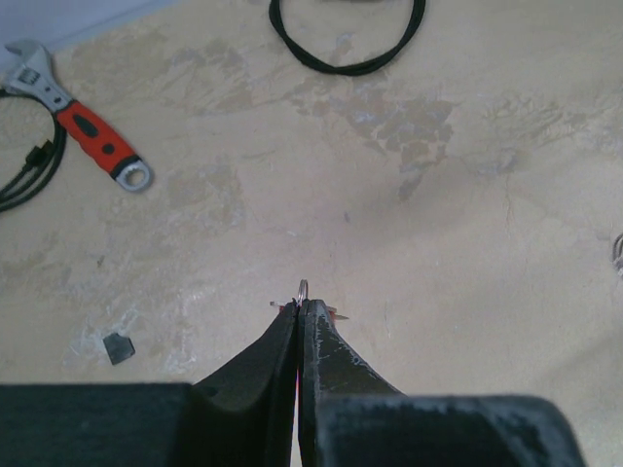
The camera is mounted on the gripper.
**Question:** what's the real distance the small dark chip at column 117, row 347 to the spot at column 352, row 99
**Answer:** about 0.328 metres

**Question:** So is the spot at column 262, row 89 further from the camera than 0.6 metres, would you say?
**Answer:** nope

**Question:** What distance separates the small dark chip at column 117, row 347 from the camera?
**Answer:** about 0.380 metres

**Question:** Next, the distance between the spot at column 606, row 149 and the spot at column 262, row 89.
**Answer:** about 0.346 metres

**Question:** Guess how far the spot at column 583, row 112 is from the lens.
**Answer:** about 0.395 metres

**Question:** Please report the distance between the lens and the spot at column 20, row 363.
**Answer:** about 0.387 metres

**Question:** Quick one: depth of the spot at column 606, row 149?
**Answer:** about 0.381 metres

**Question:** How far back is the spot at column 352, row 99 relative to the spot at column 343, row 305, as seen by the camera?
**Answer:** about 0.062 metres

